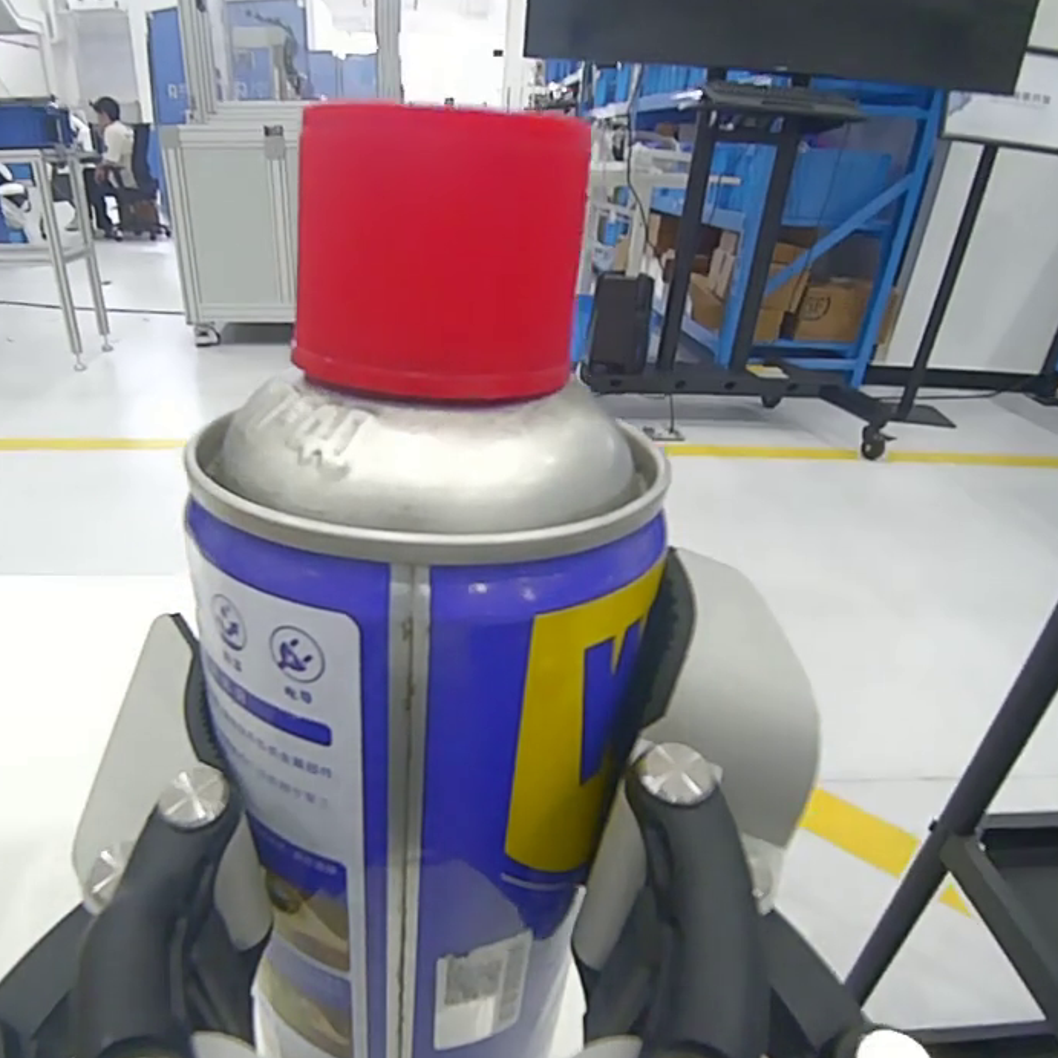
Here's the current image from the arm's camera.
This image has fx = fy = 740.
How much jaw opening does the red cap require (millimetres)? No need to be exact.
31
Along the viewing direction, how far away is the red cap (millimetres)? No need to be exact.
74
